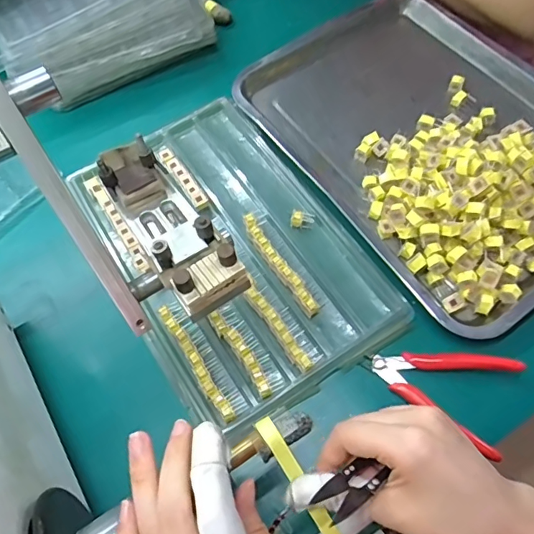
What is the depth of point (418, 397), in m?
0.394
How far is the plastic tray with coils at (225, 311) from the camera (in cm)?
46.4
